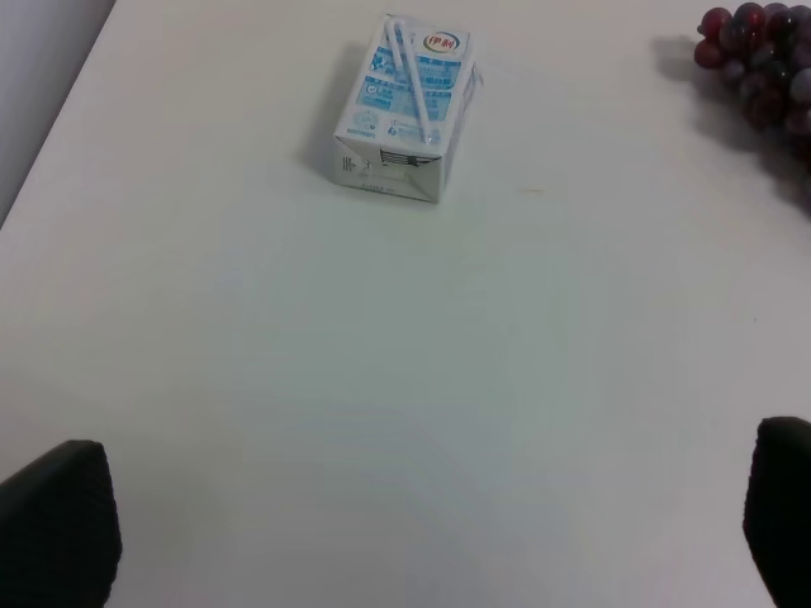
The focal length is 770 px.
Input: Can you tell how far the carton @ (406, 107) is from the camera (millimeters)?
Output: 434
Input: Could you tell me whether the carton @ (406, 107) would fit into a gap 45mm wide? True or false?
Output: false
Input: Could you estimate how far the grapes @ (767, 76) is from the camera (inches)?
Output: 17.8
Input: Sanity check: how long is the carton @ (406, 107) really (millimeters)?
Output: 107
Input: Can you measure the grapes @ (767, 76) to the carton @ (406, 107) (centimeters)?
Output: 21.0
